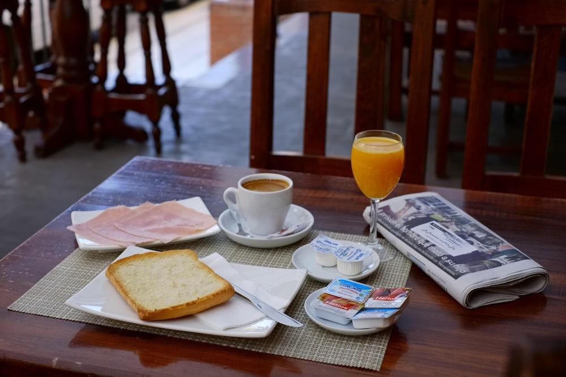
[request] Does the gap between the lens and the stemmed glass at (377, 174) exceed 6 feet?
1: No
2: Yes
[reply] 1
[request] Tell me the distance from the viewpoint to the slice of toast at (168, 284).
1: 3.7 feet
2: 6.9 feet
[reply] 1
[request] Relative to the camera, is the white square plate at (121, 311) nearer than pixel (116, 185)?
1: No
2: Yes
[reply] 2
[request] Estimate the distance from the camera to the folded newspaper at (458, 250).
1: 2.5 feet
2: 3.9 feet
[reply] 2
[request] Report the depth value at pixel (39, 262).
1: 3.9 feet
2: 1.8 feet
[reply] 1
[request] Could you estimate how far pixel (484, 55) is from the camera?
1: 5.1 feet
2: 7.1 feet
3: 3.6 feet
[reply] 1
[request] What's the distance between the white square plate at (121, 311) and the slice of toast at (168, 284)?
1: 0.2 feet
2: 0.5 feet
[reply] 1
